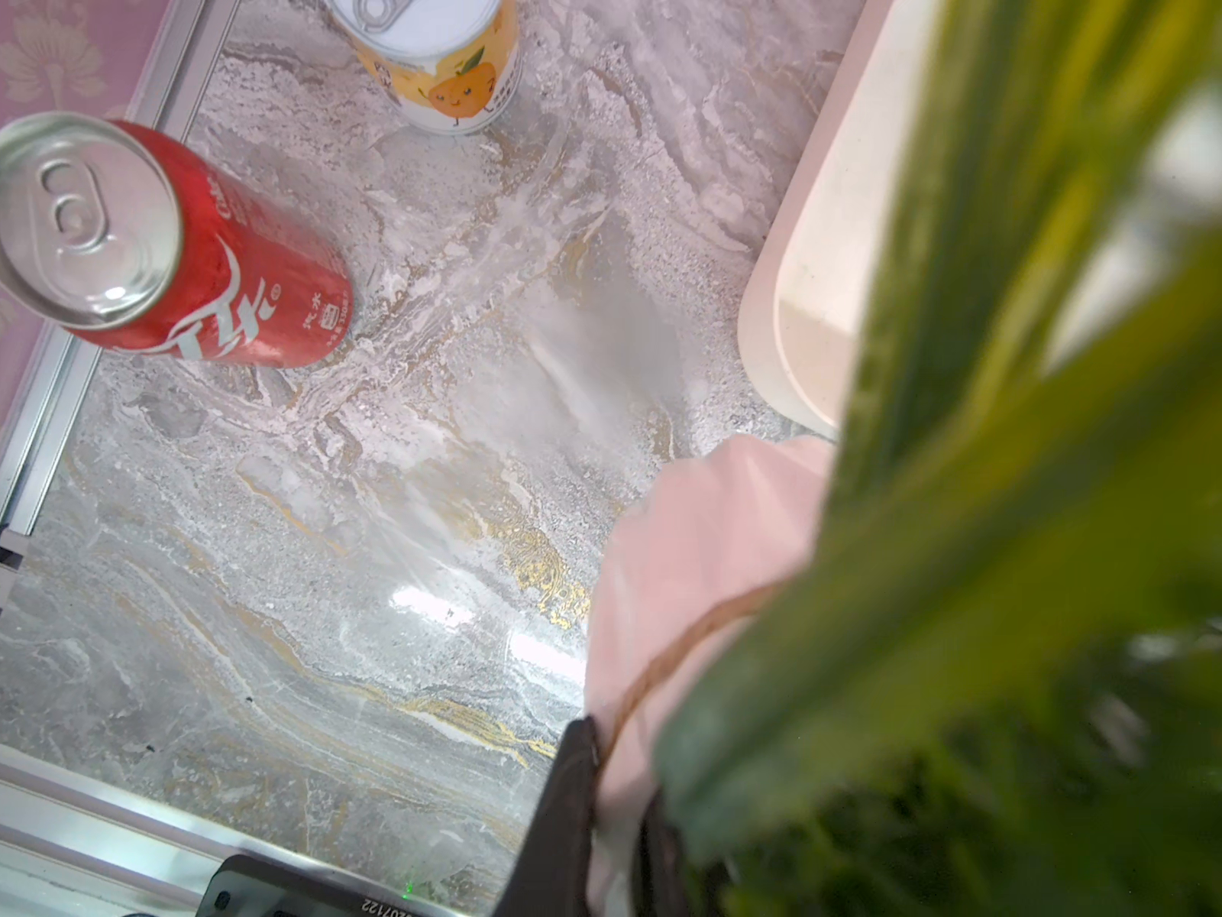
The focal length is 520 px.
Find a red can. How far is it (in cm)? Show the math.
Pixel: (129, 240)
Opposite edges: (102, 345), (210, 165)
Apparent size = √((210 − 102)² + (345 − 165)²) = 210 px
Real size ≈ 6.0 cm
Depth = focal length × real size ÷ apparent size = 520 × 6.0 ÷ 210 = 14.9 cm
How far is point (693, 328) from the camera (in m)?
0.28
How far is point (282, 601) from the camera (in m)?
0.27
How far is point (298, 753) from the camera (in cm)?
27.8
